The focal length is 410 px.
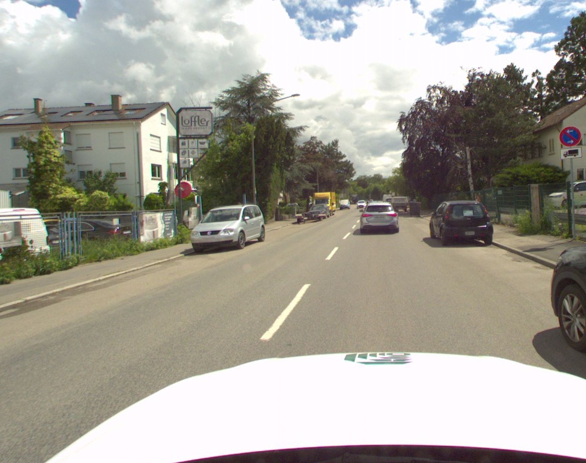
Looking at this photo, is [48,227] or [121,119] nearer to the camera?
[48,227]

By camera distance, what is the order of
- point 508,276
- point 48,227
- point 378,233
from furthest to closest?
1. point 378,233
2. point 48,227
3. point 508,276

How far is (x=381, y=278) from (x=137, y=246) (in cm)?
1097

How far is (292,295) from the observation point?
22.6 ft

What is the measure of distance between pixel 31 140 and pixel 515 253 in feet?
138

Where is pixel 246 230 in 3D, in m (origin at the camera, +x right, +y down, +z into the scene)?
(-1.61, -0.07, 16.24)

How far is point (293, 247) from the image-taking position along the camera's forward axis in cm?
1434

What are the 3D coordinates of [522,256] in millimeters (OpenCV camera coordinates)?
(5817, 655, 9413)

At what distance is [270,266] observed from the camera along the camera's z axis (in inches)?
398

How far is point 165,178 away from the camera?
44055 mm

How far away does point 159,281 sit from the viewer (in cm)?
937

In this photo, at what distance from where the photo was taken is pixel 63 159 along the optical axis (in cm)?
3746

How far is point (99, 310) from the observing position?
23.1ft

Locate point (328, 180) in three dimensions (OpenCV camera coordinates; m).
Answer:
(6.08, -8.01, 64.47)

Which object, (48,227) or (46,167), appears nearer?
(48,227)

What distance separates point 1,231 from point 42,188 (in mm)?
27844

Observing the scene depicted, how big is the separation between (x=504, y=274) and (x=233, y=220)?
33.8ft

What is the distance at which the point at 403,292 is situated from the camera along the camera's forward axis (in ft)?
21.2

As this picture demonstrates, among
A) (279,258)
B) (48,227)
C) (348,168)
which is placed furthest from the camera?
(348,168)

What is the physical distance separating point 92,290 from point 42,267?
343 cm

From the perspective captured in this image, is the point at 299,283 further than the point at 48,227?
No

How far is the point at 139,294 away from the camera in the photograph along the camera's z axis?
26.4 feet

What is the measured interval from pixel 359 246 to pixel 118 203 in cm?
2759
